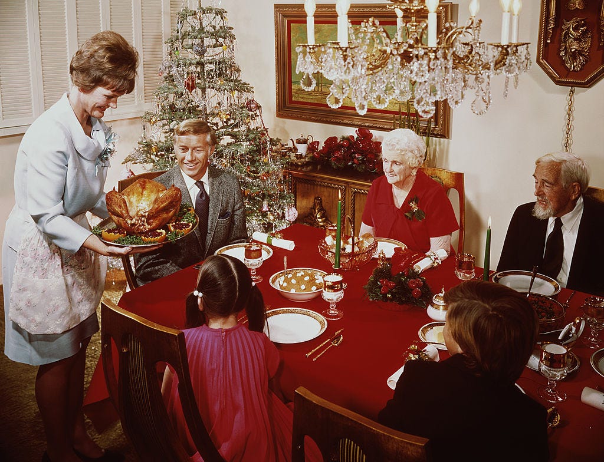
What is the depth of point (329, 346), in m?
1.92
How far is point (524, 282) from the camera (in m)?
2.35
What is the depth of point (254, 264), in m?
2.42
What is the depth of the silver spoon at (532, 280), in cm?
212.3
